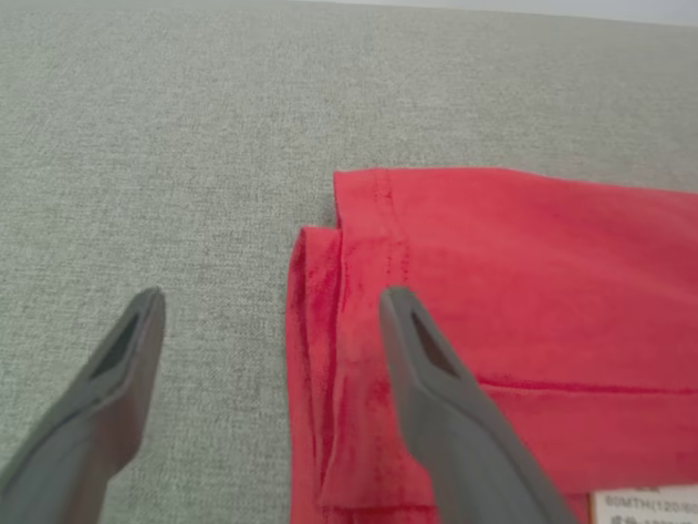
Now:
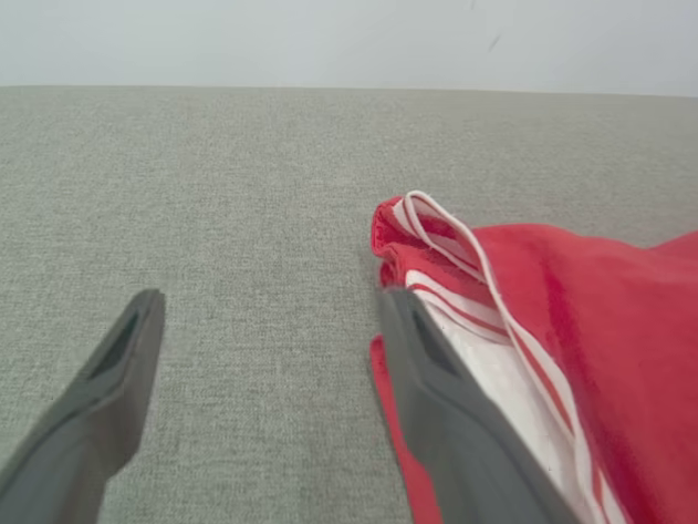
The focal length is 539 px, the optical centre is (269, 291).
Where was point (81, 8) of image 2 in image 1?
out of view
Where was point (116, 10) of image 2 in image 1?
out of view
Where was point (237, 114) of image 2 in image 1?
[308, 25]
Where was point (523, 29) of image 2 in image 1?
out of view
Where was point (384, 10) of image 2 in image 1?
out of view
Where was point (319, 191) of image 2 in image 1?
[408, 110]
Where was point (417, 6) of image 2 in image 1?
out of view
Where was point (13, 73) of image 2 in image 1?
out of view
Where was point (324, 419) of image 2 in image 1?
hidden
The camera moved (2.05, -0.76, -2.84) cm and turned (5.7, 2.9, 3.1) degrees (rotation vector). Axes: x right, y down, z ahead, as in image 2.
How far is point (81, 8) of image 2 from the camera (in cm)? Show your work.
Match in image 1: out of view, so can't triangulate
Depth ≈ 56.1 cm
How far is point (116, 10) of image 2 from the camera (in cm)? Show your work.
Match in image 1: out of view, so can't triangulate
Depth ≈ 56.2 cm
